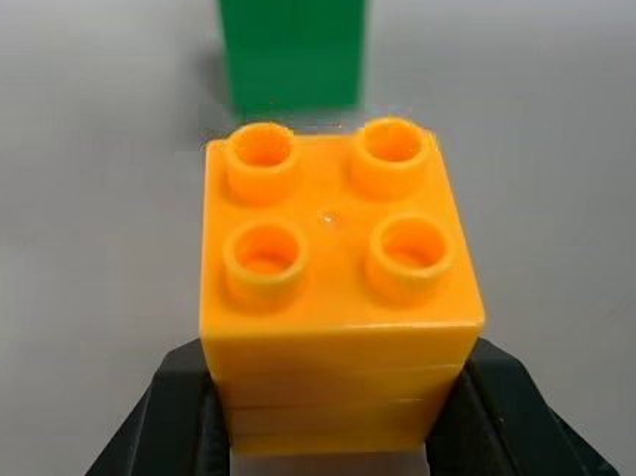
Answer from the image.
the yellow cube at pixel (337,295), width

roughly 3.4 cm

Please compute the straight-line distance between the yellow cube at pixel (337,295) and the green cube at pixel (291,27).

Around 7.9 cm, point to point.

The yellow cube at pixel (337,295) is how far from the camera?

Somewhere near 7.1 cm.

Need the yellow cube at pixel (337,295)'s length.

Estimated 4.9 cm.

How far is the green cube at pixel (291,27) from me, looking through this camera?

It's 12.3 cm away.

